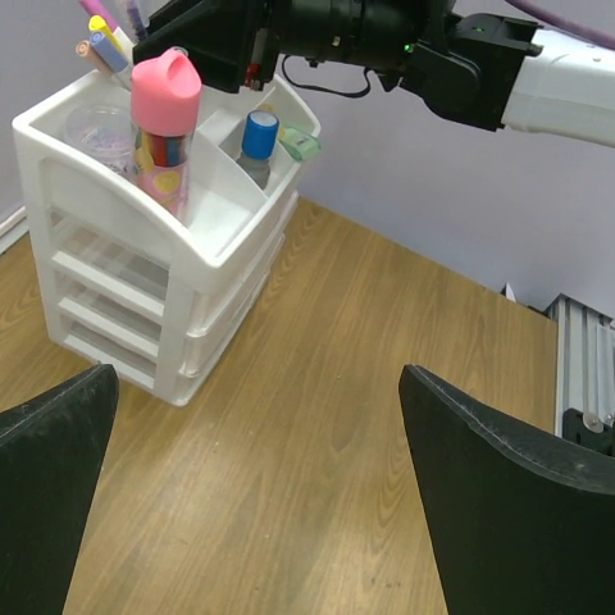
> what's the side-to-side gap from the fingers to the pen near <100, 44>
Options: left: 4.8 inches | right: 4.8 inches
left: 4.8 inches
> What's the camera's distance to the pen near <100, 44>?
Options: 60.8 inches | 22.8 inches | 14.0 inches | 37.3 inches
14.0 inches
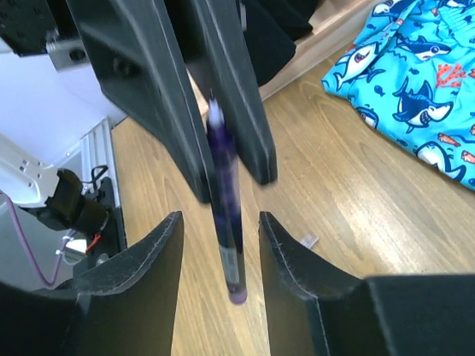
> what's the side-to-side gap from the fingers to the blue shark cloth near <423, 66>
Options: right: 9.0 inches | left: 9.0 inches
right: 9.0 inches
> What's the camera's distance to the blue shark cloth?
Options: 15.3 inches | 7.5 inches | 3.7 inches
15.3 inches
